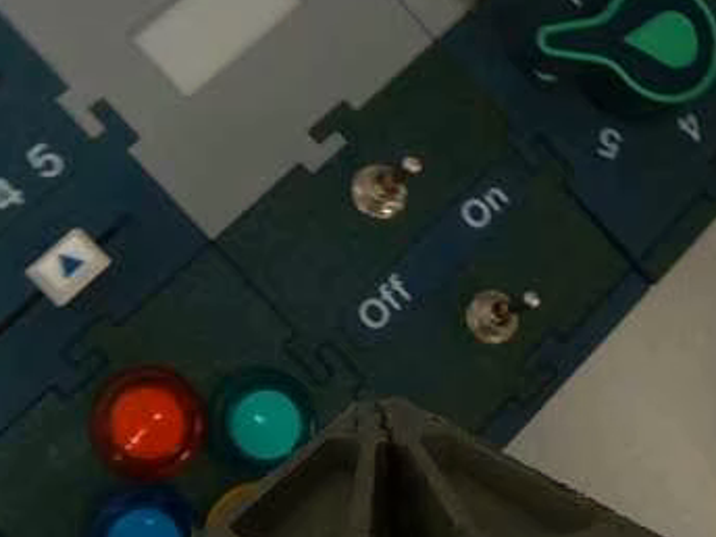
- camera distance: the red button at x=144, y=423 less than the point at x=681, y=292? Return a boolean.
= true
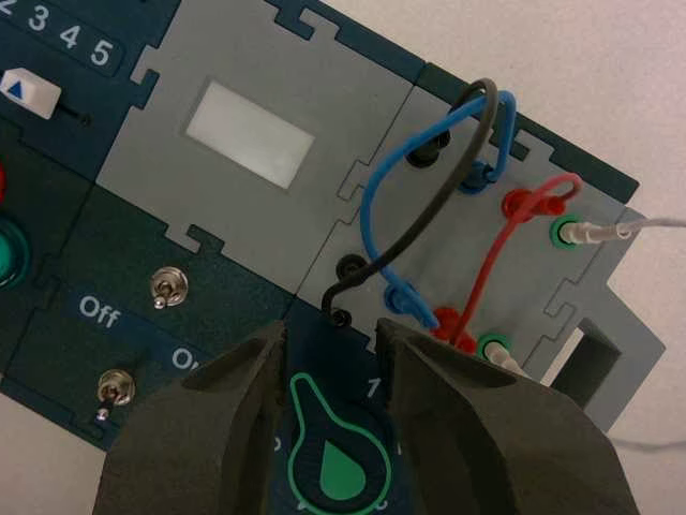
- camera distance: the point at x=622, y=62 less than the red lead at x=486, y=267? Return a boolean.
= false
